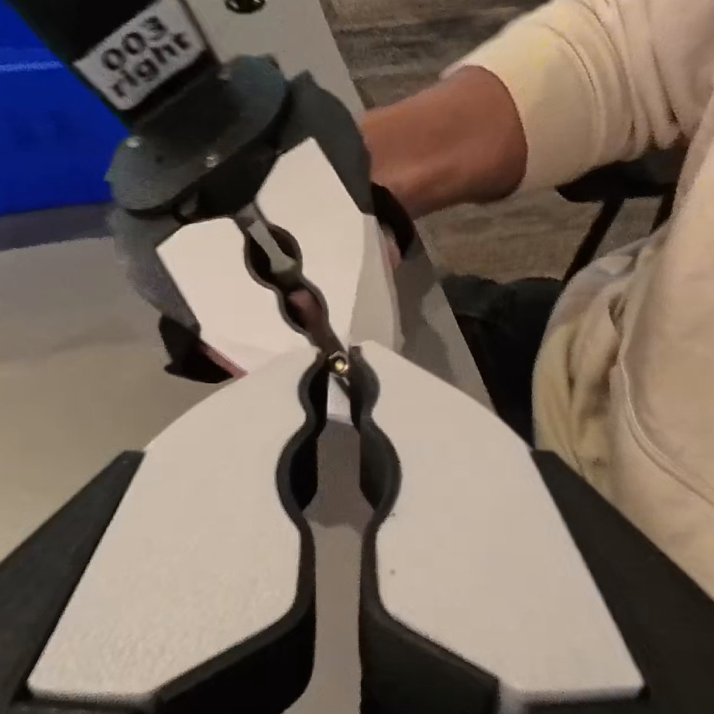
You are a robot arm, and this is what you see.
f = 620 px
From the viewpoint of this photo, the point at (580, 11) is 41.4 cm away.
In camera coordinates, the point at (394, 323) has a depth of 17.4 cm.
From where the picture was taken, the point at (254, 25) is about 54.6 cm away.
